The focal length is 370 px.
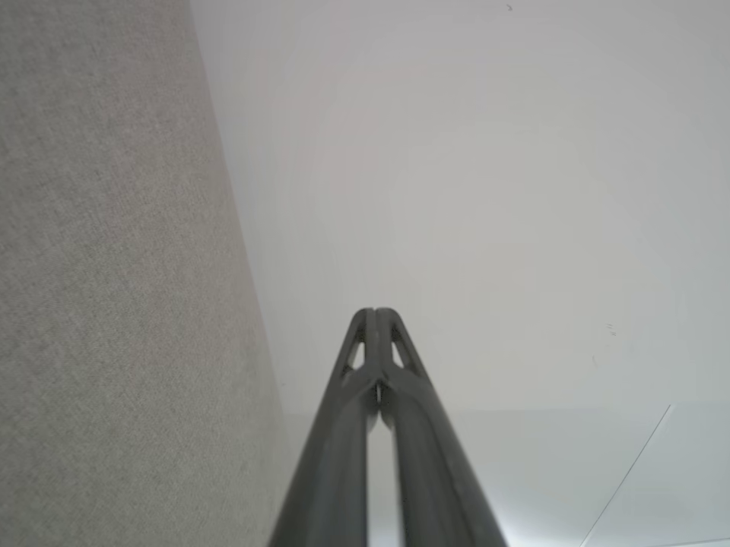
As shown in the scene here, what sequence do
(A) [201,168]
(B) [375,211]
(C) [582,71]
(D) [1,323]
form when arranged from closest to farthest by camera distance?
(D) [1,323] → (A) [201,168] → (C) [582,71] → (B) [375,211]

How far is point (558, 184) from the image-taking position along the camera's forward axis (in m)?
0.495

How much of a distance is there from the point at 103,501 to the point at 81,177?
0.555 ft

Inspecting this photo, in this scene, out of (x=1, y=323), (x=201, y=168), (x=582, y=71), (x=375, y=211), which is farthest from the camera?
(x=375, y=211)

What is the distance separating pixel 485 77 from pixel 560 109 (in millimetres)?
99

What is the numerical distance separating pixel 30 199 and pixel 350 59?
403mm

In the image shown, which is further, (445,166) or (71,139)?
(445,166)

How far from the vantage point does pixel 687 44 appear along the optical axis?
37.7cm

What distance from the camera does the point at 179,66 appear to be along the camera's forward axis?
0.278 meters

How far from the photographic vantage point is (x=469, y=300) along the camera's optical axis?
2.066 feet

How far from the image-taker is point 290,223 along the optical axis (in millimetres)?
600

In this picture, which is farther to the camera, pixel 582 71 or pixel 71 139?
pixel 582 71

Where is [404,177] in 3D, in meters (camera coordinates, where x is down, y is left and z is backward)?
(-0.138, -0.057, -0.529)

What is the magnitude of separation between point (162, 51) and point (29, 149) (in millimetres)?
142

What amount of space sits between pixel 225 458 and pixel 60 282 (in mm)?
234

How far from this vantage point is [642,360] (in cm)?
65.3

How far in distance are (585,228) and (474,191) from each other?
170 millimetres

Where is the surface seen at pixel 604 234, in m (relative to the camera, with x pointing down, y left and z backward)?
(-0.057, -0.346, -0.526)

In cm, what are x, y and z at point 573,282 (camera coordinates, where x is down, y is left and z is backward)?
(1.4, -32.9, -58.0)

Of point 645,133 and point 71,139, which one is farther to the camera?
point 645,133

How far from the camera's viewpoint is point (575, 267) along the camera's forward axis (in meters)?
0.563

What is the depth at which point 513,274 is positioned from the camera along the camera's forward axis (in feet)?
1.935

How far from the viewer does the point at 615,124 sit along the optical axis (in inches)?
17.30
